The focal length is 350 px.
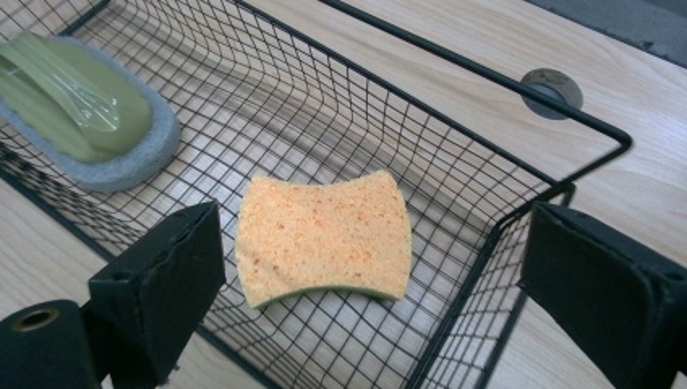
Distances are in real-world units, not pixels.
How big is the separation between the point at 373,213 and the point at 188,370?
0.139 m

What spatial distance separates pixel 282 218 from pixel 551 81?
0.241 m

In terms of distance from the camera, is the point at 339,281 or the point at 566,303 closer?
the point at 566,303

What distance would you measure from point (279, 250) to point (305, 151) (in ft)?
0.273

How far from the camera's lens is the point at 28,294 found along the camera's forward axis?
0.216 m

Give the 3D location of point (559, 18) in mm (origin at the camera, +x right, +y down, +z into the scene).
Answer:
(191, -155, 306)

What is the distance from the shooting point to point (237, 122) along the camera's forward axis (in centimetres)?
25.9

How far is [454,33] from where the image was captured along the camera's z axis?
296 millimetres

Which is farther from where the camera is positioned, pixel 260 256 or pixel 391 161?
pixel 391 161

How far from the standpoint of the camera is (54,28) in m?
0.293

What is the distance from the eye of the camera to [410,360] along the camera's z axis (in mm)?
202

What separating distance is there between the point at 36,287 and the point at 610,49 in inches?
18.12

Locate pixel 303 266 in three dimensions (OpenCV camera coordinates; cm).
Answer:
(-2.1, 3.9, 19.3)

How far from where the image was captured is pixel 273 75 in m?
0.274

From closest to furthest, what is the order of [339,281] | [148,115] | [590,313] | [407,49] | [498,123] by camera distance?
[590,313]
[339,281]
[148,115]
[498,123]
[407,49]

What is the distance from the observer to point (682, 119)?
0.884ft

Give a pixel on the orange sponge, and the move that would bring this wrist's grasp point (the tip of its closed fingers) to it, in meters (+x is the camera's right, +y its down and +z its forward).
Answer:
(324,235), offset (-0.019, 0.015, 0.087)

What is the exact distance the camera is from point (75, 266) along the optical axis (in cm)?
22.2
